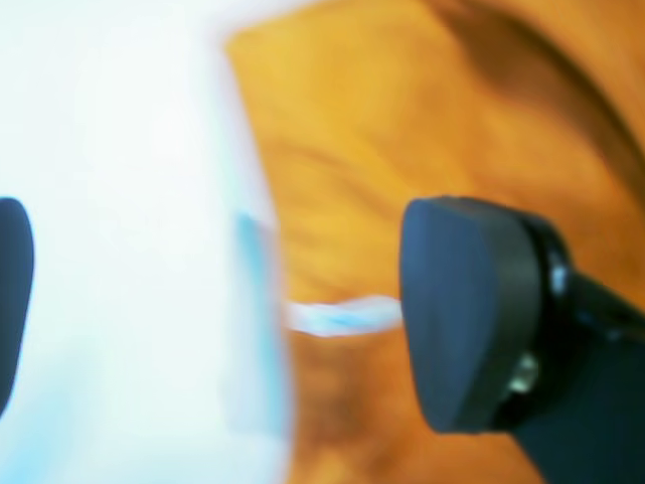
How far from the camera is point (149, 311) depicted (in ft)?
0.708

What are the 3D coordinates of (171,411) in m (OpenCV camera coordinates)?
(-0.064, 0.071, 0.221)

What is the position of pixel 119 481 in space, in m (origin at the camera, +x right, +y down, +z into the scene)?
(-0.089, 0.106, 0.225)

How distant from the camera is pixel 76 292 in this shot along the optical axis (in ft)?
0.697

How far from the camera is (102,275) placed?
0.701 feet

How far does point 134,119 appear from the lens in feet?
0.684

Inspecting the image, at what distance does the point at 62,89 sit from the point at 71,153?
0.082 feet

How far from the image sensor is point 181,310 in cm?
21.6

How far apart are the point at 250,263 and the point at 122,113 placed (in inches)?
3.07

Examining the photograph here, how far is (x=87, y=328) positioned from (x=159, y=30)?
0.403ft

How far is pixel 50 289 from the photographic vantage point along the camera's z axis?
211mm

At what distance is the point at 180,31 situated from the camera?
0.678ft

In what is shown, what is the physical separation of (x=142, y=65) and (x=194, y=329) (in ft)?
0.349

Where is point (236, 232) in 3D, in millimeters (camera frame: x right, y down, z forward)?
(-35, -4, 217)

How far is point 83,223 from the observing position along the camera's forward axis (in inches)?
8.35

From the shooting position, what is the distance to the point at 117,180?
0.210 m

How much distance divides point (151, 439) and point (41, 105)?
0.145m

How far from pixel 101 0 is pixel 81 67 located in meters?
0.026
